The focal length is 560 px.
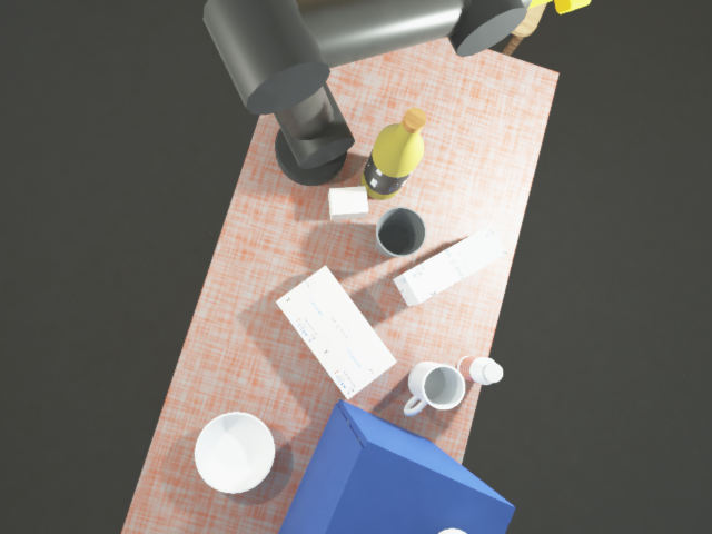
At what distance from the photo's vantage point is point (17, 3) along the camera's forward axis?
6.458 ft

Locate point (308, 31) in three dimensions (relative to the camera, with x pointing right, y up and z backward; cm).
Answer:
(-4.9, 24.5, -58.2)

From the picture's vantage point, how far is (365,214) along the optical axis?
1.000 m

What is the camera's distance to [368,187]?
1.004 m

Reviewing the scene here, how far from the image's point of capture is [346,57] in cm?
63.1

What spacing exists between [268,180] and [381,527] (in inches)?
25.28

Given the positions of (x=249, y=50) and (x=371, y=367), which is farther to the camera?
(x=371, y=367)

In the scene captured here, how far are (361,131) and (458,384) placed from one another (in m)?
0.492

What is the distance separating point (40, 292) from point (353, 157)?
135.3 centimetres

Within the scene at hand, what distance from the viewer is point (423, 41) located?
0.695 metres

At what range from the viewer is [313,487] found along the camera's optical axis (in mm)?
796

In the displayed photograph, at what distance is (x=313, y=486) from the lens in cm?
80.1

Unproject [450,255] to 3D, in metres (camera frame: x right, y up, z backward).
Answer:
(0.159, 0.020, -0.945)

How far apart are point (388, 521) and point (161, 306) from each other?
58.49 inches

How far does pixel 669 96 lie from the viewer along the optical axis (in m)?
2.190

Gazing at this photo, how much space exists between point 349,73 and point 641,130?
156.6 cm

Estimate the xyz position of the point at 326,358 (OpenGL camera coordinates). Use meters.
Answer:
(-0.050, -0.155, -0.950)

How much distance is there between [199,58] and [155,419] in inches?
49.98

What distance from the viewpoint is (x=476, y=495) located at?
1.957 feet
